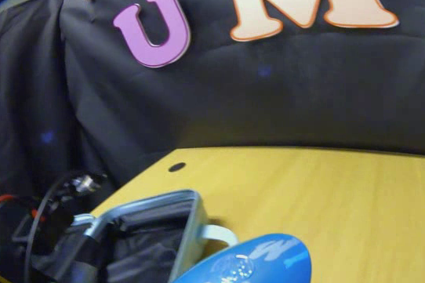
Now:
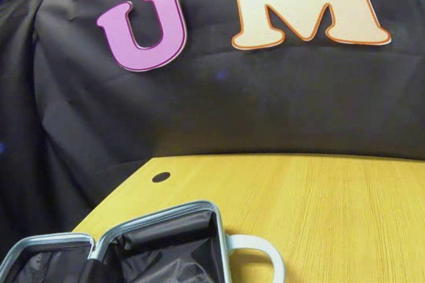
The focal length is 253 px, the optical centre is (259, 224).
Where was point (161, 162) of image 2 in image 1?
[182, 153]
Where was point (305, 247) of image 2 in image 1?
hidden
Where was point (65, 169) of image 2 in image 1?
[98, 158]
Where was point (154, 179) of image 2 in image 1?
[171, 168]
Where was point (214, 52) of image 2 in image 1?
[218, 46]
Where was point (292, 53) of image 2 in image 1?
[294, 42]
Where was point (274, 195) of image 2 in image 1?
[273, 188]
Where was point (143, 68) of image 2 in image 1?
[158, 64]
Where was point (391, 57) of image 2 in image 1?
[401, 40]
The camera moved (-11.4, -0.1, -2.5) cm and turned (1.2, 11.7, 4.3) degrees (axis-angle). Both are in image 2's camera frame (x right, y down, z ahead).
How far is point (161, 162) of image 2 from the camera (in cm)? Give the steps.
Same point in image 1: (182, 153)
Lens distortion: too large to triangulate
Estimated depth ≈ 76.9 cm
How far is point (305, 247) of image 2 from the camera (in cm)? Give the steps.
Same point in image 1: hidden, so can't triangulate
Estimated depth ≈ 41.2 cm
